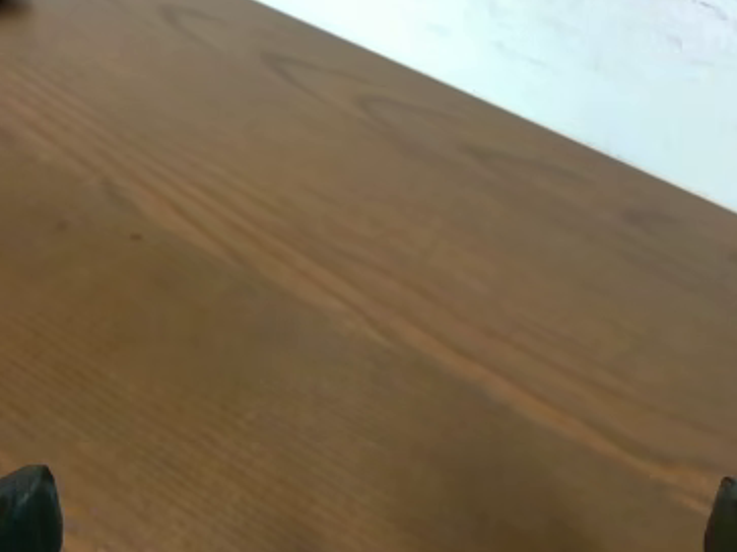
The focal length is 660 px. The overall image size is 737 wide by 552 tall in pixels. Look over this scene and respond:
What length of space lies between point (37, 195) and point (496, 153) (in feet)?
1.104

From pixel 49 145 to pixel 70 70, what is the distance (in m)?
0.102

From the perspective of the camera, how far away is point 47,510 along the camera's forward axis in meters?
0.094

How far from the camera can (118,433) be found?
26.7cm

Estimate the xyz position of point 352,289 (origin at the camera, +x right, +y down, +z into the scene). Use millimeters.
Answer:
(-9, 8, 368)

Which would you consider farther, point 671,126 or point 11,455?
point 671,126

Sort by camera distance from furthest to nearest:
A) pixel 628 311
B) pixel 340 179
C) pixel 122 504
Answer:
1. pixel 340 179
2. pixel 628 311
3. pixel 122 504

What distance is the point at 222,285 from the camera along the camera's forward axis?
345 mm

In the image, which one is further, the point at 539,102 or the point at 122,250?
the point at 539,102

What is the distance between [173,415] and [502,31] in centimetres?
44.7

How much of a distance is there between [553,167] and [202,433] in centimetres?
37.8

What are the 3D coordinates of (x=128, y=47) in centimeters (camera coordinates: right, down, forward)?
(-18.8, -18.0, 52.5)

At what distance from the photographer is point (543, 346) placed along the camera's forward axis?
1.212ft

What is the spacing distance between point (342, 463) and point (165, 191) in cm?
20.4

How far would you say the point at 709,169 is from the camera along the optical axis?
0.552 metres

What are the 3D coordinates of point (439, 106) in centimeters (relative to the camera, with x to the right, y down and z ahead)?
(6.3, -14.8, 57.6)

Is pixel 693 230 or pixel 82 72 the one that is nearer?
pixel 82 72

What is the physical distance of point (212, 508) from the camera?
0.251 m

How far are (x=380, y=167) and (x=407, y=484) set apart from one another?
0.256 m

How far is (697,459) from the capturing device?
330mm

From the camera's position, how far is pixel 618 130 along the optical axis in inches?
22.45

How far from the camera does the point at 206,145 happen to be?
44.4cm

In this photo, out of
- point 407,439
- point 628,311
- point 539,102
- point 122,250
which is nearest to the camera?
point 407,439
